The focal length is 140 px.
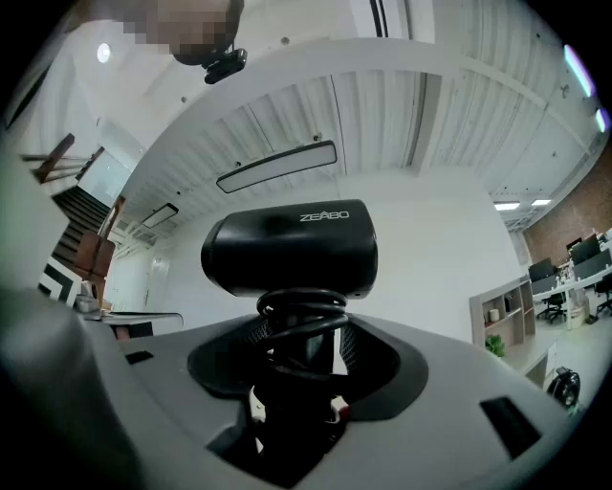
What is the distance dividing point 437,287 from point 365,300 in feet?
2.037

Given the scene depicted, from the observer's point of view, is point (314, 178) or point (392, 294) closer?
point (392, 294)

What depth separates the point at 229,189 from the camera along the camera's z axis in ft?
4.424

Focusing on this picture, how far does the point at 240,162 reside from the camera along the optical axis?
1434 millimetres

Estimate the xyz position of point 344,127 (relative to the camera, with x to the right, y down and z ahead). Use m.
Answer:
(0.359, -1.079, 1.107)

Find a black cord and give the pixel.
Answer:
(302, 311)

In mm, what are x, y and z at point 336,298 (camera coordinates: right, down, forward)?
(20, 36, 89)

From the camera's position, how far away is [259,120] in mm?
1032

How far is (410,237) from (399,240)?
0.115 meters

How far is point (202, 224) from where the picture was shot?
2189 mm

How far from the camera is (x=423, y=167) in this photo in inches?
47.49

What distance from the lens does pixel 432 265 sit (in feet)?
3.223

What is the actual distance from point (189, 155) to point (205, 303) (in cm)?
179.4

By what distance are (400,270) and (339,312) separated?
124.4 centimetres

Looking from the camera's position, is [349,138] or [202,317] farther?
[202,317]

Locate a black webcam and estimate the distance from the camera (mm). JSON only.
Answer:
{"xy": [290, 250], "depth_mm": 89}

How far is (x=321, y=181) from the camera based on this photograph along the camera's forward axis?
5.618 ft

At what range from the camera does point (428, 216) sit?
44.99 inches
